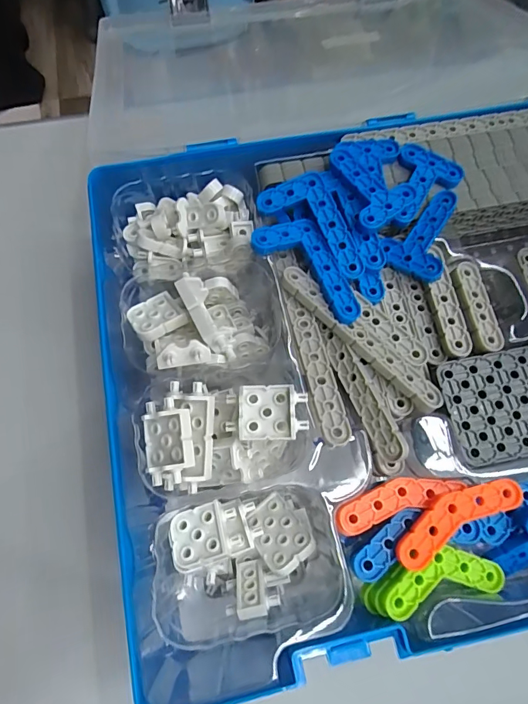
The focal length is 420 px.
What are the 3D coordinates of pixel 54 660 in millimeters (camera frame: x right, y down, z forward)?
(-111, 163, 222)

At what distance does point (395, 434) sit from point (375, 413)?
0.042ft

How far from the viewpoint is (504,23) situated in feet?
1.479

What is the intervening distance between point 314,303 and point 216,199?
0.263 ft

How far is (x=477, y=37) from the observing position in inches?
18.20

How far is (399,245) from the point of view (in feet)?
0.731

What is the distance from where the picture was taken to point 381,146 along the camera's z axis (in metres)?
0.235

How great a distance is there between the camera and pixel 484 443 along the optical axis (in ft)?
0.640

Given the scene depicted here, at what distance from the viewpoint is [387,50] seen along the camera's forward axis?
463 millimetres

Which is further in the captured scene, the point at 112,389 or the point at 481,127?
the point at 481,127

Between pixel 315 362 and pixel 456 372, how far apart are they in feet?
0.228

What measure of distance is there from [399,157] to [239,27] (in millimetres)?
279

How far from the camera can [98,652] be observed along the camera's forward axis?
22.4cm

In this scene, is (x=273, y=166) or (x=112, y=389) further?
(x=273, y=166)

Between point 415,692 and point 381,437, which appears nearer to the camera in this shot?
point 381,437

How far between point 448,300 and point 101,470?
22.8 cm

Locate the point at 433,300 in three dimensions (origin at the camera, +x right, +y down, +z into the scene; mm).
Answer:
(88, -27, 217)

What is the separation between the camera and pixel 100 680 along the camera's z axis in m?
0.217

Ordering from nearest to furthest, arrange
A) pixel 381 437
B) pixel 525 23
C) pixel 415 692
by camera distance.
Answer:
pixel 381 437
pixel 415 692
pixel 525 23

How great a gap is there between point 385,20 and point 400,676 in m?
0.553

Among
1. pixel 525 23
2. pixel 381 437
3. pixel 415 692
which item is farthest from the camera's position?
pixel 525 23

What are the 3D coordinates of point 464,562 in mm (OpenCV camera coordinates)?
(87, 91, 182)

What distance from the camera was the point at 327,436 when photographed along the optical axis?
188 millimetres
